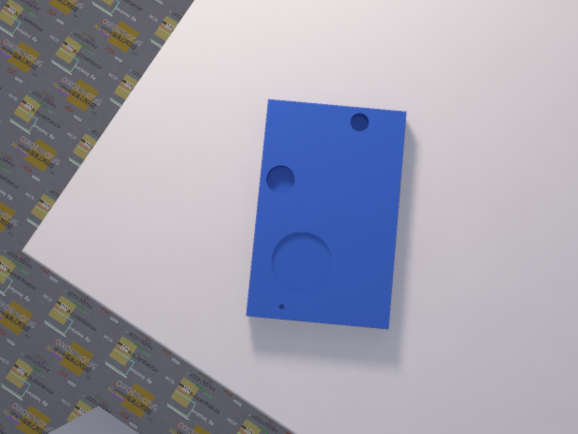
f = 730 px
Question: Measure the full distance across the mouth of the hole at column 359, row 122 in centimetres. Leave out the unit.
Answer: 1.6

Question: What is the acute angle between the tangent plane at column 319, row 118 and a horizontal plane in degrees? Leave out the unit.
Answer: 0

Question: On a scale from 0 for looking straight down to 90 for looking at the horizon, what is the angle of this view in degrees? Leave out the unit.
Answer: 6

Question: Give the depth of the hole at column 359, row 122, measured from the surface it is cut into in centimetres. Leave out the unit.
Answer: 1.3

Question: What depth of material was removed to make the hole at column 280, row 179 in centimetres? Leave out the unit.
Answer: 1.0

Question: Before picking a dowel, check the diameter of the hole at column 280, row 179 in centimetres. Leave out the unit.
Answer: 2.5

